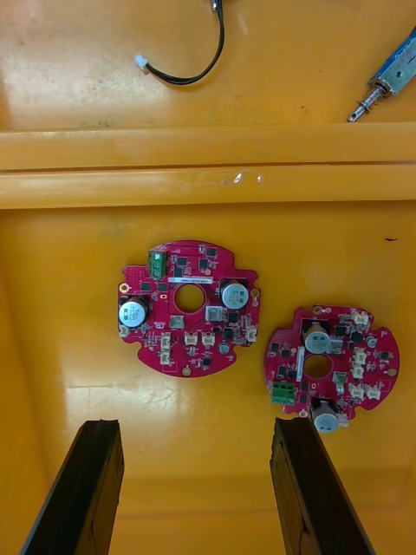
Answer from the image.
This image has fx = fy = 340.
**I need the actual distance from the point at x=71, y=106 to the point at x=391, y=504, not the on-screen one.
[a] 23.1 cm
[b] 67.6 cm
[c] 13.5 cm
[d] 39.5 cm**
d

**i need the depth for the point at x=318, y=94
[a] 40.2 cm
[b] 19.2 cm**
b

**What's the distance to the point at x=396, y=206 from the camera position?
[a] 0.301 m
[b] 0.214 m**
b

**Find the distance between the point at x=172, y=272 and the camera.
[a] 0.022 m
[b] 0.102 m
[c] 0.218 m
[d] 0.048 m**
c

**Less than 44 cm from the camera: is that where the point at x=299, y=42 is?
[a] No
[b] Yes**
b

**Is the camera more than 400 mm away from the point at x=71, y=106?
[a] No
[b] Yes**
a

